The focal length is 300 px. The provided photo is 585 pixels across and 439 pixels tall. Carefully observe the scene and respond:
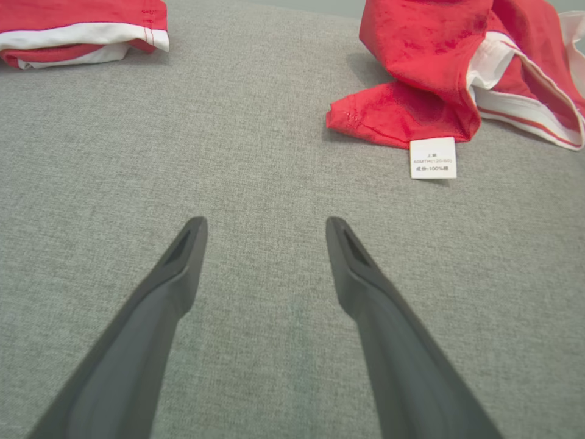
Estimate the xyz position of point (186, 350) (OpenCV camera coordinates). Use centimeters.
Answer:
(-4.4, 5.5, 12.1)

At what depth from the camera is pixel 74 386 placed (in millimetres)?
52

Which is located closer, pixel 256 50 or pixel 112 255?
pixel 112 255

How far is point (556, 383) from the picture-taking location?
0.142 meters

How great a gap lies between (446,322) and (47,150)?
0.755ft

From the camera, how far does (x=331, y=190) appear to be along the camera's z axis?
0.173m

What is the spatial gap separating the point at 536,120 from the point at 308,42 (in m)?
0.192

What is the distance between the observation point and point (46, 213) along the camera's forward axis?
0.136 metres

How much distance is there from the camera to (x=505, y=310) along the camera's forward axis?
155 millimetres

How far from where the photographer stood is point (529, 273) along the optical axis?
0.167 metres

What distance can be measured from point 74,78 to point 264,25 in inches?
7.24

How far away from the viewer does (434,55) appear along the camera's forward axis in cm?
20.6

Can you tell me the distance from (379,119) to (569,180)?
135 mm

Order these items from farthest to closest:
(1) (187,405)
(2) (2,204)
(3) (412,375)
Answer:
(2) (2,204) > (1) (187,405) > (3) (412,375)

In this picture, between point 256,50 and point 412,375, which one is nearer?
point 412,375

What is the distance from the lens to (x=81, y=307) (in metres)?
0.120

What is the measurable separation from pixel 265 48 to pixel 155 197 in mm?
180

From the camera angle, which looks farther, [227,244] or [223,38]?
[223,38]

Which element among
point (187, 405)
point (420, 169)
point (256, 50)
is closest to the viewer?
point (187, 405)

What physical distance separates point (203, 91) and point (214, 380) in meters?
0.182

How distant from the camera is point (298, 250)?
5.95 inches

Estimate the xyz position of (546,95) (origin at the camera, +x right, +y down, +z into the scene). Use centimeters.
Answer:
(18.3, -9.0, 22.6)

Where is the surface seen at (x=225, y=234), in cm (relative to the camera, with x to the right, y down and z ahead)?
(-3.4, 0.8, 14.8)
